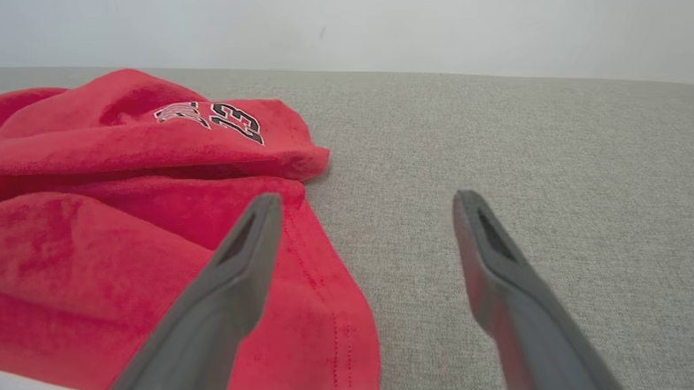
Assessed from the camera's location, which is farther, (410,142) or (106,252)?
(410,142)

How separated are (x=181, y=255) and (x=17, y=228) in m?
0.067

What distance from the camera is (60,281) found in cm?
18.8

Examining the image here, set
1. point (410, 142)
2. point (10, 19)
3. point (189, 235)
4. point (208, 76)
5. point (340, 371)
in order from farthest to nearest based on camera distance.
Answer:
point (10, 19), point (208, 76), point (410, 142), point (189, 235), point (340, 371)

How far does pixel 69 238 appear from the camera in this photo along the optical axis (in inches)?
7.60

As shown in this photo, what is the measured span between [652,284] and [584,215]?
54 mm

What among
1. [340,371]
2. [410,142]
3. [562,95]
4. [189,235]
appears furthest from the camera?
[562,95]

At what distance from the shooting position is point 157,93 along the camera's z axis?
26.4cm

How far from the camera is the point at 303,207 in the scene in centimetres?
24.9

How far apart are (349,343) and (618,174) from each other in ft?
0.727

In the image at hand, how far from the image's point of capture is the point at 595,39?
55.4 centimetres

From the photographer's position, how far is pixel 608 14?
1.757 feet

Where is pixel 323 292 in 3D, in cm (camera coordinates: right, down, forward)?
(-1.0, 4.4, 19.5)

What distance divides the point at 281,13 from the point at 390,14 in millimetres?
151

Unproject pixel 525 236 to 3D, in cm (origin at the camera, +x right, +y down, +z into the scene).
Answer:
(10.0, 2.3, 23.4)

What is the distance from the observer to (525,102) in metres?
0.377

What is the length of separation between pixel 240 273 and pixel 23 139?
18.8cm

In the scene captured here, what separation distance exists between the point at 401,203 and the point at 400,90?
17.7 cm

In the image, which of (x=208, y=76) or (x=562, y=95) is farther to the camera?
(x=208, y=76)

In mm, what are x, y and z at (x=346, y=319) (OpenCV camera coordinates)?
(0, 52, 181)

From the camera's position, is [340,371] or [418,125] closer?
[340,371]

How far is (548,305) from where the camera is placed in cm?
7.3

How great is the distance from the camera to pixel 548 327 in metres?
0.070
